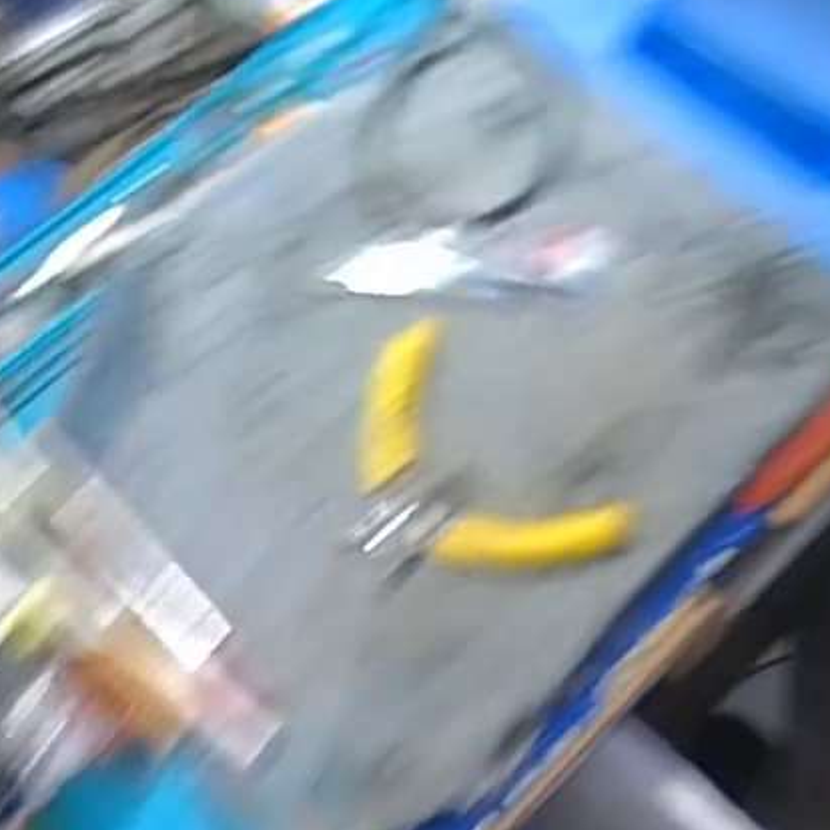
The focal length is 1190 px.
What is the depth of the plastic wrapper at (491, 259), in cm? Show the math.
Edge pixels: (336, 261), (619, 259)
True span ≈ 10.1 cm
Apparent span = √((619 - 336)² + (261 - 259)²) = 283 px
Distance from the camera = focal length × true span / apparent span = 1190 × 10.1 / 283 = 42.5 cm
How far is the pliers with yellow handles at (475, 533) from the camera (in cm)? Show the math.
Edge pixels: (353, 531), (636, 531)
True span ≈ 9.3 cm
Apparent span = 636 - 353 = 283 px
Distance from the camera = focal length × true span / apparent span = 1190 × 9.3 / 283 = 39.1 cm
